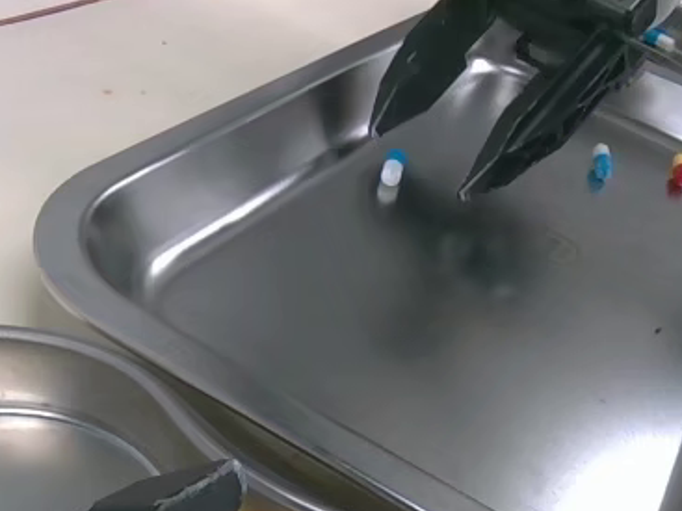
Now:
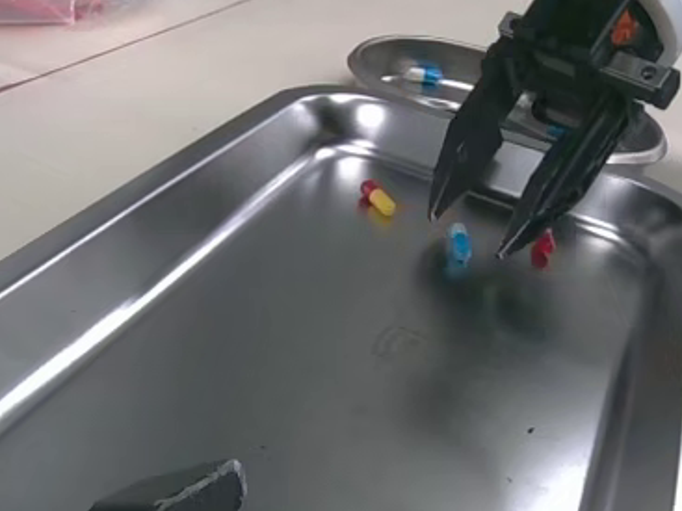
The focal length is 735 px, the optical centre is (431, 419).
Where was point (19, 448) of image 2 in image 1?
[216, 270]
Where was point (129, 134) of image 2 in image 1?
[304, 27]
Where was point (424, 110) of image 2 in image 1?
hidden
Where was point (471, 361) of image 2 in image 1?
[607, 264]
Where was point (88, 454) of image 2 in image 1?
[273, 283]
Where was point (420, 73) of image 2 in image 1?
hidden
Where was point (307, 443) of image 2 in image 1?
[459, 306]
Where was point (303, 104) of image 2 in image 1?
hidden
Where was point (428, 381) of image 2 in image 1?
[567, 275]
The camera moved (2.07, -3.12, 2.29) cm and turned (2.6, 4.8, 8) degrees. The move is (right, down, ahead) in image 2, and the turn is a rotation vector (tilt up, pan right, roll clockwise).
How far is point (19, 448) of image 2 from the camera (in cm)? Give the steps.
Same point in image 1: (216, 270)
Lens distortion: small
Without the rotation = (216, 270) rotated by (-2.6, -4.8, -8) degrees = (132, 337)
Shift in x = 132 − 19 = 113 px
Pixels from centre = 132 − 431 = -299 px
Depth = (focal length × move right − pixels from centre × move ahead) ÷ shift = (735 × 2.07 − (-299) × 2.29) ÷ 113 = (1521.45 − (-684.71)) ÷ 113 = 2206.16 ÷ 113 = 19.5 cm
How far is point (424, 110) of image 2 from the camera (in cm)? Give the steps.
Same point in image 1: hidden, so can't triangulate
Depth by eye ≈ 35.3 cm
